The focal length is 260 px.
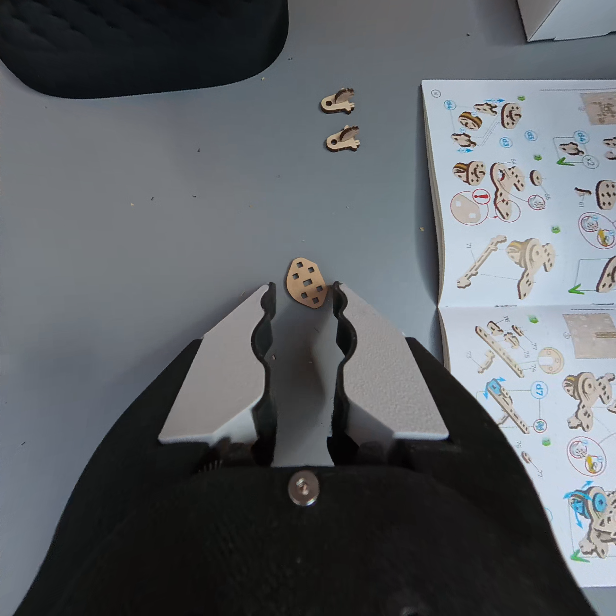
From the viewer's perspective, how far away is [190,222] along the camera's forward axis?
0.161 m

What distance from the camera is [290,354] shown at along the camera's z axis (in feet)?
0.502

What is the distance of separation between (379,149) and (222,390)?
0.564 feet

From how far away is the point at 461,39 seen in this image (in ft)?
0.578

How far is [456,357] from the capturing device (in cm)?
14.7

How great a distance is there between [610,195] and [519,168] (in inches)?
2.11

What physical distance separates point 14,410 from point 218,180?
0.179 meters

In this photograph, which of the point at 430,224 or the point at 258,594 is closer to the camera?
the point at 258,594

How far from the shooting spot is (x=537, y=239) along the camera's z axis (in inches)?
5.86

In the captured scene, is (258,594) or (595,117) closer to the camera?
(258,594)

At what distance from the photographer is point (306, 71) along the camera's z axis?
0.567 feet

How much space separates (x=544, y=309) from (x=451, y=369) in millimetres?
69

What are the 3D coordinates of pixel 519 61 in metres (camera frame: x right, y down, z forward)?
(0.143, -0.167, 0.175)

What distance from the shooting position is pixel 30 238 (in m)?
0.159

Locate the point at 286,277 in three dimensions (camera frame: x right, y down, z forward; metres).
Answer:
(-0.013, -0.019, 0.158)

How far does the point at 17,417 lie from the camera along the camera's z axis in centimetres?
14.7

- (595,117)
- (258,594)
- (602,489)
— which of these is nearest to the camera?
(258,594)

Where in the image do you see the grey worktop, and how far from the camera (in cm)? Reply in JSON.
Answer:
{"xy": [150, 233], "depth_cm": 16.0}
